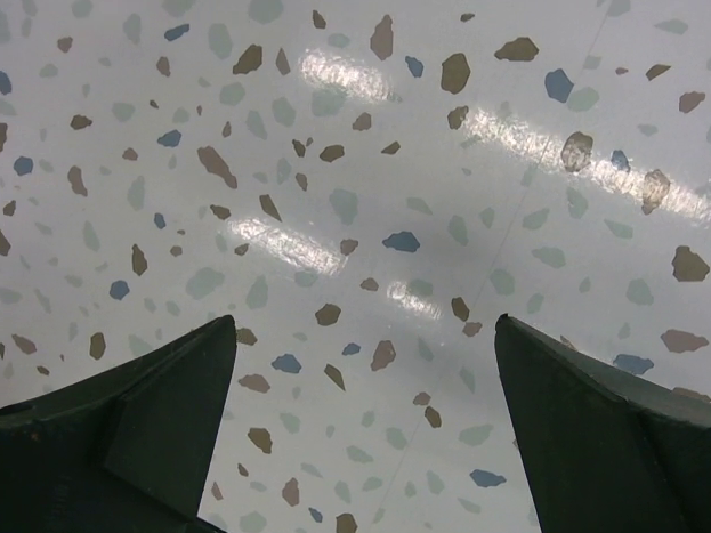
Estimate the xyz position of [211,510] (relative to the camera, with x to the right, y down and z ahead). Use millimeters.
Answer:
(-99, 169, 307)

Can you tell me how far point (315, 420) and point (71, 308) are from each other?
182 millimetres

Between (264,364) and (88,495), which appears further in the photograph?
(264,364)

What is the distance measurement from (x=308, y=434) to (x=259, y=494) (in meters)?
0.06

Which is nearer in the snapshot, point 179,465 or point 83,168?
point 179,465

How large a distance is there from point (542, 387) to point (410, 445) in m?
0.17

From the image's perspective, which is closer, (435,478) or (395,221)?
(395,221)

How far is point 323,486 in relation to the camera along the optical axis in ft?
0.93

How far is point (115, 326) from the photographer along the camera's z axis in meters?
0.30

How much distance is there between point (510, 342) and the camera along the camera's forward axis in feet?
0.43

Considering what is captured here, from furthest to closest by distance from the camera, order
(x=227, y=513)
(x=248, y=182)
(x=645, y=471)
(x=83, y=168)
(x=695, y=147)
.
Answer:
1. (x=227, y=513)
2. (x=83, y=168)
3. (x=248, y=182)
4. (x=695, y=147)
5. (x=645, y=471)

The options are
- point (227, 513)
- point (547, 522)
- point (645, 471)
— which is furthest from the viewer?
point (227, 513)

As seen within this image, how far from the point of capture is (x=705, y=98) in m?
0.20

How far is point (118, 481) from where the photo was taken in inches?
3.16

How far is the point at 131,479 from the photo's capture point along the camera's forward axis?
0.278 ft

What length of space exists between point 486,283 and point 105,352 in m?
0.25

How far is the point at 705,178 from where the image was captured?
0.667 ft

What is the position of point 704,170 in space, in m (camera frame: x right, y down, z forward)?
(0.163, -0.045, 0.203)

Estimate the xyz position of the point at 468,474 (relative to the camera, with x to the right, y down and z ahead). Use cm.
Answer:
(6.6, 12.2, 25.8)

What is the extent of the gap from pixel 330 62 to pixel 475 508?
0.27 metres

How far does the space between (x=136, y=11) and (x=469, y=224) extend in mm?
221

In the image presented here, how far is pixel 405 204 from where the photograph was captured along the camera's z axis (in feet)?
0.78

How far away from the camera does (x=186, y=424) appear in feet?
0.36
